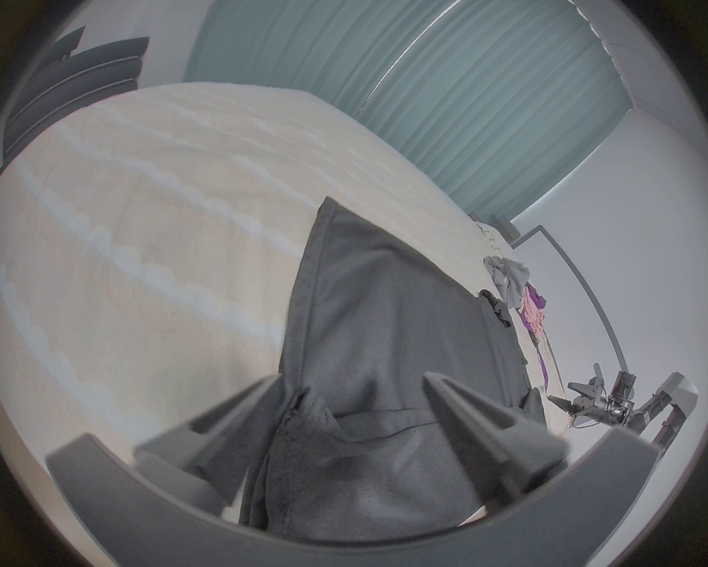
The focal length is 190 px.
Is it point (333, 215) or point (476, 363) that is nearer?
point (333, 215)

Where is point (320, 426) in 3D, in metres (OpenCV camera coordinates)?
(-0.019, 0.082, 0.093)

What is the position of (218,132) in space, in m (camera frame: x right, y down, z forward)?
(-0.181, -0.202, 0.179)

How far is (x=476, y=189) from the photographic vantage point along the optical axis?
4.649ft

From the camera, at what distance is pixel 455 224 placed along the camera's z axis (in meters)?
0.685

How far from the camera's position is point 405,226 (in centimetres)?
32.7

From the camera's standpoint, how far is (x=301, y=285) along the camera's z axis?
143mm

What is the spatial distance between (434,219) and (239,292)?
0.515m

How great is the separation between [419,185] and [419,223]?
41.4 centimetres

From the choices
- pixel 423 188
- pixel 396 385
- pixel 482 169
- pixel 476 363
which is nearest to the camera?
pixel 396 385

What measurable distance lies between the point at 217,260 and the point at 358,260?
0.125 m

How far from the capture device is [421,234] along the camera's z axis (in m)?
0.359

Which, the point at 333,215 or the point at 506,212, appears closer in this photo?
the point at 333,215

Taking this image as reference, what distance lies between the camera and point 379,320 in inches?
6.61

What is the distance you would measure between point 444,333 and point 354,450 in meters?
0.175

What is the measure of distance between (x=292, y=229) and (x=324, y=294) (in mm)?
72

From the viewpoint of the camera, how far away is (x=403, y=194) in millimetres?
449

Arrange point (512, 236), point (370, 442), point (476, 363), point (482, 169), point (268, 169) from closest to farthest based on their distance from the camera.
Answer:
point (370, 442)
point (268, 169)
point (476, 363)
point (482, 169)
point (512, 236)

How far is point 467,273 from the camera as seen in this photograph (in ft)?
1.364

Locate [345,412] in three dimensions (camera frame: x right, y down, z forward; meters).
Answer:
(-0.005, 0.081, 0.107)

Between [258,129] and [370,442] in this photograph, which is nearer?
[370,442]

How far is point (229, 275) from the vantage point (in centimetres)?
11.5

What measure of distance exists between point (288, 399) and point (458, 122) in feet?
5.756
